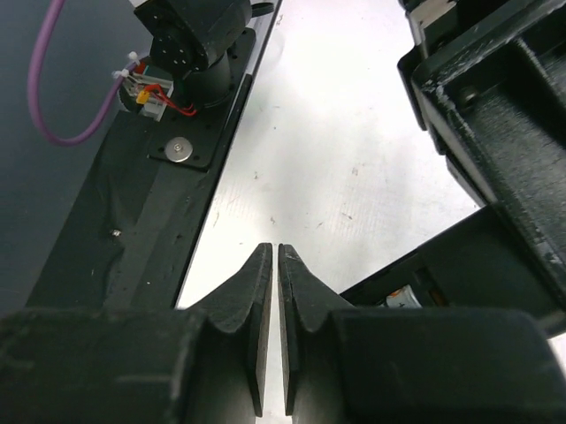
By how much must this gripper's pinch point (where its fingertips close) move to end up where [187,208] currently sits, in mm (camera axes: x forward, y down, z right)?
(209, -21, -93)

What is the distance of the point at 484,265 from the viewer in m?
0.100

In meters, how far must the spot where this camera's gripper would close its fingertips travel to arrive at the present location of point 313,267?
0.198

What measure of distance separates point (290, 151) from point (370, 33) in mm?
202

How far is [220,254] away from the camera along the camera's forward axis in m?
0.344

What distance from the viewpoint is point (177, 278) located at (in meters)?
0.335

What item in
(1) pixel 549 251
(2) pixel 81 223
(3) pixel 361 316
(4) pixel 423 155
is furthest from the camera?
(4) pixel 423 155

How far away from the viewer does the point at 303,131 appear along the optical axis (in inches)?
15.45

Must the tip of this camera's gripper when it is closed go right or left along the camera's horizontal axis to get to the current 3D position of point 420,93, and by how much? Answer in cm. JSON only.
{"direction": "right", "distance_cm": 4.2}

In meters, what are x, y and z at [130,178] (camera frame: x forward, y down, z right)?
(0.367, -0.034, -0.160)

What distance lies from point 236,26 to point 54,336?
319 mm

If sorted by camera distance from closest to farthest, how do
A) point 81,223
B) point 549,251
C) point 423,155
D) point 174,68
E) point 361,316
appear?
1. point 361,316
2. point 549,251
3. point 174,68
4. point 81,223
5. point 423,155

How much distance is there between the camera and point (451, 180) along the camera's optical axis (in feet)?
1.226

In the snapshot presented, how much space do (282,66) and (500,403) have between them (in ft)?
1.439

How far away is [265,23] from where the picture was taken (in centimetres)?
44.4

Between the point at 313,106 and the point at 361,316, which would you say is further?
the point at 313,106

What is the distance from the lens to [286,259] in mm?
124

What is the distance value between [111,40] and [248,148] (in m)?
0.235

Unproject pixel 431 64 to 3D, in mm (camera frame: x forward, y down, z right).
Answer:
(92, -39, 40)

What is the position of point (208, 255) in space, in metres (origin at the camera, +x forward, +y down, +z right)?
(0.343, 0.044, -0.072)

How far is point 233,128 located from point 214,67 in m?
0.070

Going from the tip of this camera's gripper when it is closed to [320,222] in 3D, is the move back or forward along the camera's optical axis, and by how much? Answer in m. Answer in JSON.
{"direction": "forward", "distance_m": 0.207}

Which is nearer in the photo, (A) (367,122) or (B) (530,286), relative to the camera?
(B) (530,286)

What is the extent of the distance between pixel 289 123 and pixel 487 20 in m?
0.314

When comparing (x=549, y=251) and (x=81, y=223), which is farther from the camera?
(x=81, y=223)

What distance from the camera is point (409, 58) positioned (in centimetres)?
10.5

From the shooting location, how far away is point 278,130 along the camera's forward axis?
39.3 centimetres
